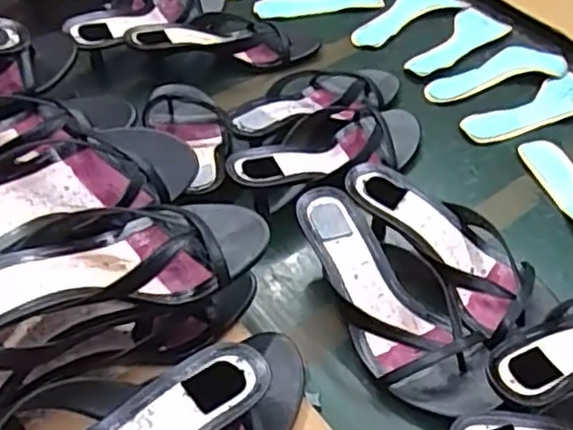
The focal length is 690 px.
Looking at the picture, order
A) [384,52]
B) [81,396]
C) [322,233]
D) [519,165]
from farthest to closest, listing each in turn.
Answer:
[384,52]
[519,165]
[322,233]
[81,396]

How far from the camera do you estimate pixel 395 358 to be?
1.903 ft

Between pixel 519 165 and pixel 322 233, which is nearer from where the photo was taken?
pixel 322 233

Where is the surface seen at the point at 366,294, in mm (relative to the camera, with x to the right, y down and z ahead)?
(69, 69, 601)

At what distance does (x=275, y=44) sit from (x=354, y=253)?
0.381 meters

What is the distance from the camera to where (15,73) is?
0.719 meters

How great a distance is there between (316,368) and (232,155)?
225 mm

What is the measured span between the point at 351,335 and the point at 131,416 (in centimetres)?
20.5

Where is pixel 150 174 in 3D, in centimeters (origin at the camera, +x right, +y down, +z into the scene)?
(-11.4, -3.5, 60.2)

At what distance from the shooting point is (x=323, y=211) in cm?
63.9

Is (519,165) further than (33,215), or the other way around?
(519,165)

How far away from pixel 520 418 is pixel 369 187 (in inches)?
10.03

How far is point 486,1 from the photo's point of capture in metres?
1.001

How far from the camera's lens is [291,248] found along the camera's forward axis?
687 mm

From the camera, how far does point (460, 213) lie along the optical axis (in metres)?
0.656

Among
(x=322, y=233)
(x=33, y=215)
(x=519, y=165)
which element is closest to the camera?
(x=33, y=215)

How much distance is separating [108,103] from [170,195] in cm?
12.9

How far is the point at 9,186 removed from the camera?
0.557 m

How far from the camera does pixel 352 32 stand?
3.109 feet

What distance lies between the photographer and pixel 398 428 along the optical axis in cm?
55.8

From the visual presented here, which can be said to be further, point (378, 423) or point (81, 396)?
point (378, 423)

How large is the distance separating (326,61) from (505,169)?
288 millimetres

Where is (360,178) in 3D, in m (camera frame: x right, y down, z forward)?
(0.071, -0.034, 0.656)
